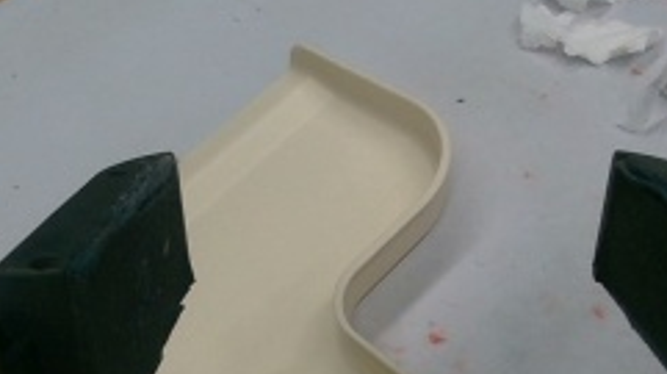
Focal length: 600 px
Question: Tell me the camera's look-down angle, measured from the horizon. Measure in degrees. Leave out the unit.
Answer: 48

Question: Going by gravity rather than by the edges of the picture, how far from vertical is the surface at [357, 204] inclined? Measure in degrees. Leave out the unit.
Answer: 87

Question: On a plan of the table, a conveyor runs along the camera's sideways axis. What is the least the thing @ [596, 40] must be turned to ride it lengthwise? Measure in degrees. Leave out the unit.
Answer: 36

